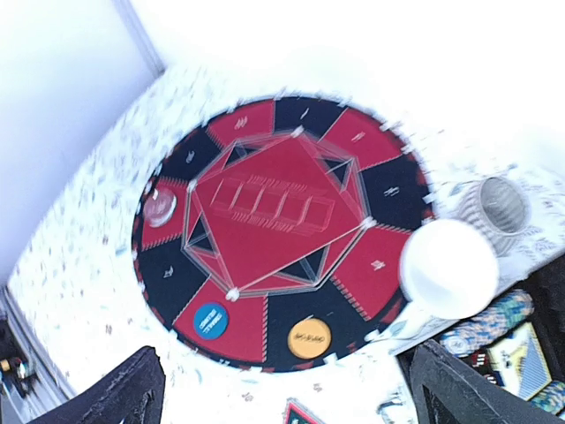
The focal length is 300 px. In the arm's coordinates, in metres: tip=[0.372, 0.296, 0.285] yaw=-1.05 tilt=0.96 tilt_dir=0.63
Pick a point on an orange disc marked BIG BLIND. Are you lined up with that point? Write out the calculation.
Orange disc marked BIG BLIND: pixel (309, 336)
Spot straight below the gripper: (326, 364)
Offset right in the image ≈ -0.019 m
Offset up in the image ≈ 0.036 m
Image right, in the arm's axes = (cos(yaw), sin(yaw)) = (cos(-1.05), sin(-1.05)) = (0.498, -0.867)
Image up, in the arm's axes = (-sin(yaw), cos(yaw)) = (0.867, 0.498)
Move = offset right × image right + offset up × image up = -0.019 × (0.498, -0.867) + 0.036 × (0.867, 0.498) = (0.022, 0.034) m
Target = tip + move = (0.372, 0.296) + (0.022, 0.034) = (0.394, 0.330) m
Length of the move = √(0.022² + 0.034²) = 0.040 m
Lined up (within 0.02 m)? 0.040 ≥ 0.02, so no
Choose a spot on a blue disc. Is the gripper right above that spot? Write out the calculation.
Blue disc: pixel (210, 318)
Spot straight below the gripper: (326, 364)
Offset right in the image ≈ -0.150 m
Offset up in the image ≈ 0.063 m
Image right, in the arm's axes = (cos(yaw), sin(yaw)) = (cos(-1.05), sin(-1.05)) = (0.498, -0.867)
Image up, in the arm's axes = (-sin(yaw), cos(yaw)) = (0.867, 0.498)
Move = offset right × image right + offset up × image up = -0.150 × (0.498, -0.867) + 0.063 × (0.867, 0.498) = (-0.020, 0.161) m
Target = tip + move = (0.372, 0.296) + (-0.020, 0.161) = (0.352, 0.457) m
Length of the move = √((-0.020)² + 0.161²) = 0.162 m
Lined up (within 0.02 m)? 0.162 ≥ 0.02, so no
